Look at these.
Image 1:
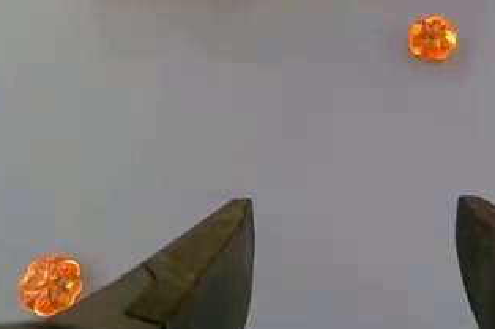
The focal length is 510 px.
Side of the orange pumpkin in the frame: right.
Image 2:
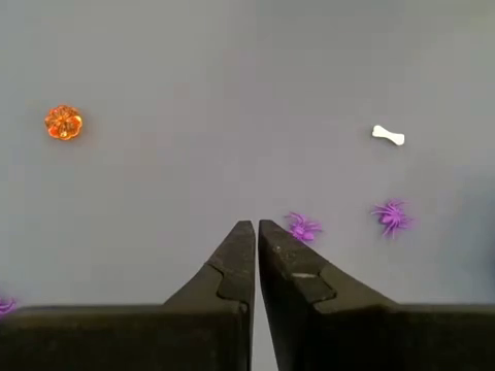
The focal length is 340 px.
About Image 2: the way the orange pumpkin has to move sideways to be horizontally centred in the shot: right.
